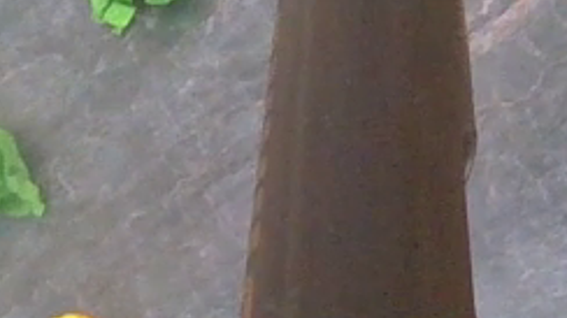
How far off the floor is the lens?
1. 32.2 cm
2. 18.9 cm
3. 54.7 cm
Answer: 1
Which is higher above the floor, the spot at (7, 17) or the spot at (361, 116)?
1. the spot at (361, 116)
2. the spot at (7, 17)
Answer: 1
